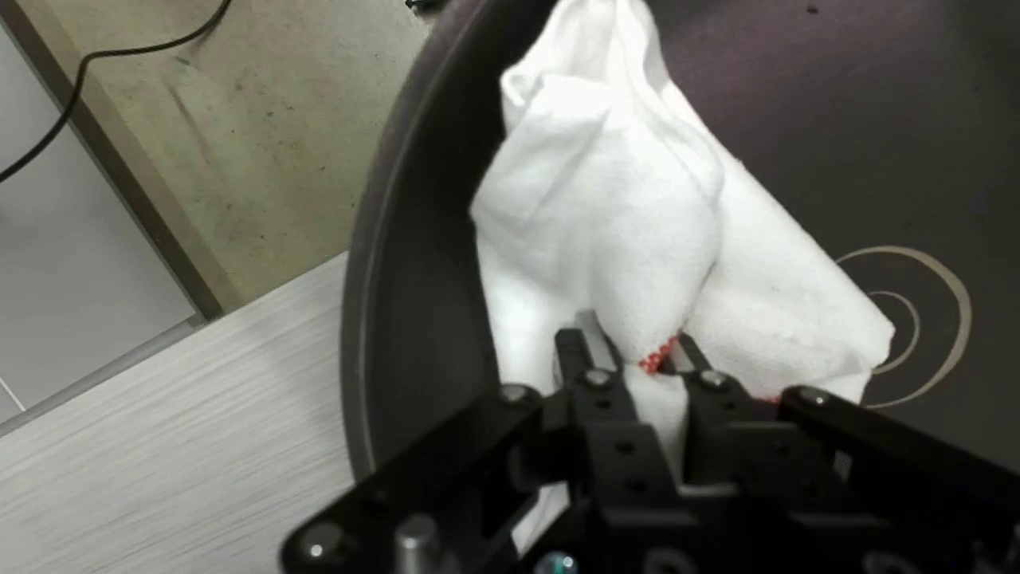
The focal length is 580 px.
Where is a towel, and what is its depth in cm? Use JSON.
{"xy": [632, 226], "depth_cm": 13.8}
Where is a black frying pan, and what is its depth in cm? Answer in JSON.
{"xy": [855, 94], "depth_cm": 17.7}
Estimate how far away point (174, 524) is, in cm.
22.7
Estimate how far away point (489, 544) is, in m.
0.112
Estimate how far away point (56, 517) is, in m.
0.227
